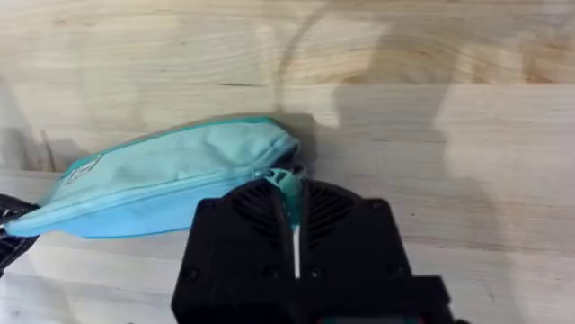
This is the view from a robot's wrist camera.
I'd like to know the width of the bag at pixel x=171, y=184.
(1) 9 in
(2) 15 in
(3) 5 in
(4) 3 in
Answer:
4
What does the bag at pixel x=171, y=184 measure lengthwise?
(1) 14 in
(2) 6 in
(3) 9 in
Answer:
3
